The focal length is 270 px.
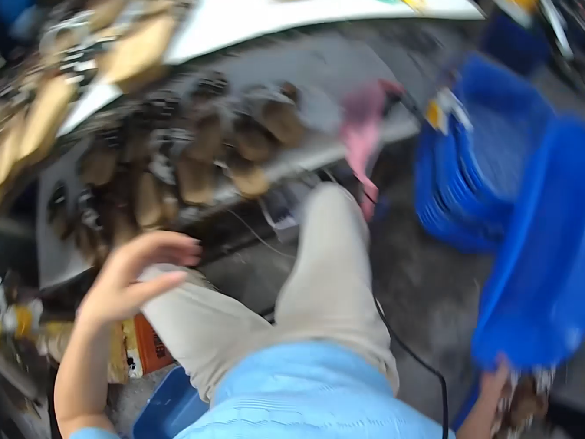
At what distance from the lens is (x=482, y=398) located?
35.9cm

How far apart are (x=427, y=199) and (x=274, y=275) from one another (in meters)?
0.662

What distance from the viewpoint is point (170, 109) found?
69.6cm

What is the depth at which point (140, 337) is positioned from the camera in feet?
2.263

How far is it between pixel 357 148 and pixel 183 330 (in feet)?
1.853

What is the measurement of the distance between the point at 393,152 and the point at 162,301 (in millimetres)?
953

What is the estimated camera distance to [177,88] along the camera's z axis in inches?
27.49

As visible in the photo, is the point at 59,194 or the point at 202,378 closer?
the point at 202,378

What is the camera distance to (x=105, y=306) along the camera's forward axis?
0.222 metres

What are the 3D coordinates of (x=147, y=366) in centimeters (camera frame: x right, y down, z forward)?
(-45.8, 45.1, 65.6)

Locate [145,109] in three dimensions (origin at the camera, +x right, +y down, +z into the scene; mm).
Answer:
(-406, -311, 619)

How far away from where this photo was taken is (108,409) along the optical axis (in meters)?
0.816

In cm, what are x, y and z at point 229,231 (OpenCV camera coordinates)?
(-23.9, 4.5, 99.6)

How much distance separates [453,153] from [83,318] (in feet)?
2.737

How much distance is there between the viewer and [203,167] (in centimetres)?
57.5

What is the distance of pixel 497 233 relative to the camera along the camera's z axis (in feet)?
1.861

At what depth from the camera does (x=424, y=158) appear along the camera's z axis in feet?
2.628

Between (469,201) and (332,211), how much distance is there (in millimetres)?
390

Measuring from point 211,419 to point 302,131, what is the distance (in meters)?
0.589
